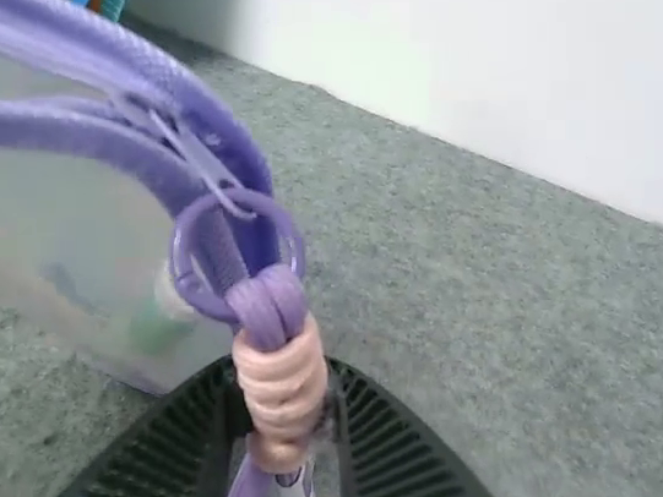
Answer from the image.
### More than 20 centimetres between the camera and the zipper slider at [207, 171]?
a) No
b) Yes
a

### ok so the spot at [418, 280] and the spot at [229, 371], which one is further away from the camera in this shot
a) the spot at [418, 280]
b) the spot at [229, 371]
a

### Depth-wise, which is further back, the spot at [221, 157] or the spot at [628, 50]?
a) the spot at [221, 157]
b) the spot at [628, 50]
b

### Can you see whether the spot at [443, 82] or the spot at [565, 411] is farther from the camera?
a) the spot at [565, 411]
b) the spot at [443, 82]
b

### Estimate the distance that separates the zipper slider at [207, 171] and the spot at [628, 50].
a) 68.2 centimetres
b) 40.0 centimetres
b

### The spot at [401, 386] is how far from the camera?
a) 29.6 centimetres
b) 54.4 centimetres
a

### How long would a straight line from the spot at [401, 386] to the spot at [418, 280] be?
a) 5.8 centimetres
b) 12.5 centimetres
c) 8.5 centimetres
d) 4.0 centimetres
c

